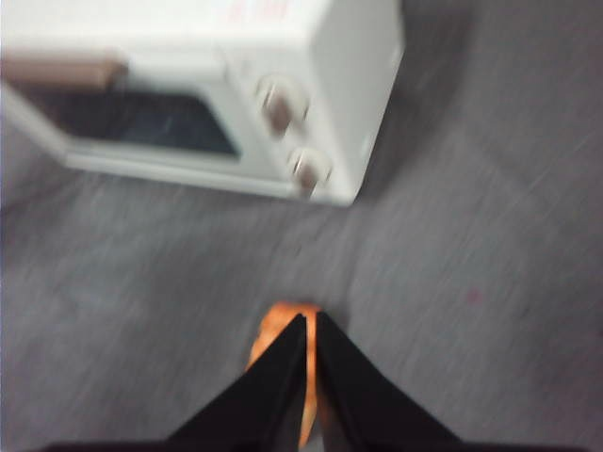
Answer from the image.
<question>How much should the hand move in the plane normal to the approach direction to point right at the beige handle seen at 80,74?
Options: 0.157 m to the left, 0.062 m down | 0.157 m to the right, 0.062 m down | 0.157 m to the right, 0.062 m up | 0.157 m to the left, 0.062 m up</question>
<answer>0.157 m to the left, 0.062 m up</answer>
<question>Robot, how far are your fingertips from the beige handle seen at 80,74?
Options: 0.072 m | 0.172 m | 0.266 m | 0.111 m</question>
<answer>0.266 m</answer>
